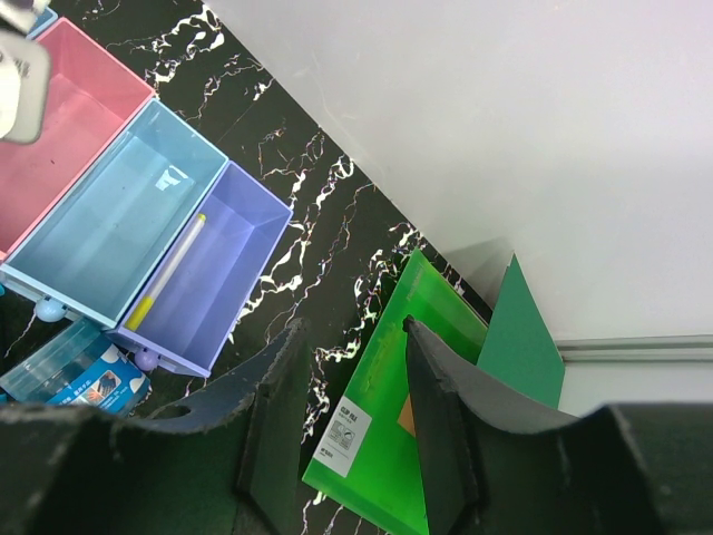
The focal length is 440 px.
Subtracting the depth of pixel (x=23, y=125) from that of the purple bin at (x=213, y=269) gives 24.4 centimetres.
Between pixel (x=17, y=265) and pixel (x=510, y=288), the greater distance from the camera belongs to pixel (x=510, y=288).
The distance from the camera to pixel (x=407, y=478) is 52.6 centimetres.
From the viewpoint of this photo, pixel (x=347, y=233) is 54.0 centimetres away.
In this image, the depth of pixel (x=5, y=171) is roughly 32.9 centimetres.
From the lens, pixel (x=443, y=490) is about 8.4 centimetres away.
